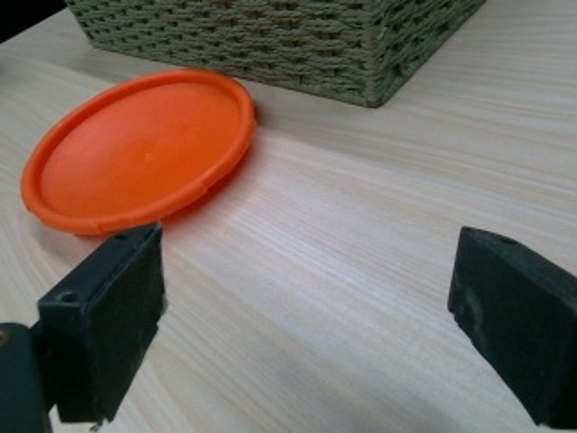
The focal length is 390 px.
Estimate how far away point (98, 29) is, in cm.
41.7
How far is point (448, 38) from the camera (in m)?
0.26
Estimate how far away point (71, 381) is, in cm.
6.5
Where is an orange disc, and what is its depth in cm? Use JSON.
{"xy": [137, 152], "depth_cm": 25.9}
